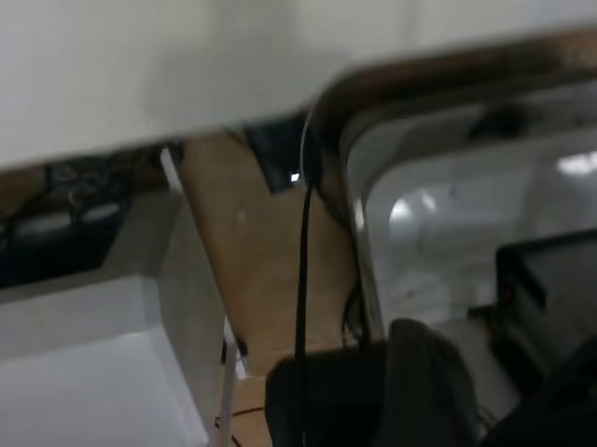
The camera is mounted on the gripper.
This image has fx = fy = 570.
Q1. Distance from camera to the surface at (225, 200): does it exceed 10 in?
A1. Yes

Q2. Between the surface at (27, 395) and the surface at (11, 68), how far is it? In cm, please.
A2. The surface at (11, 68) and the surface at (27, 395) sit about 27.3 cm from each other.

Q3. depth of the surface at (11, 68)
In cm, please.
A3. The distance from the camera to the surface at (11, 68) is 36.2 cm.

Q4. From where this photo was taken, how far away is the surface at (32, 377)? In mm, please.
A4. Measured from the camera, the surface at (32, 377) is 474 mm away.

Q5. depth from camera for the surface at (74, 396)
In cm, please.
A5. The depth of the surface at (74, 396) is 48.5 cm.

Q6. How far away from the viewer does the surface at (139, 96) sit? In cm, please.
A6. The z-distance from the camera to the surface at (139, 96) is 37.5 cm.

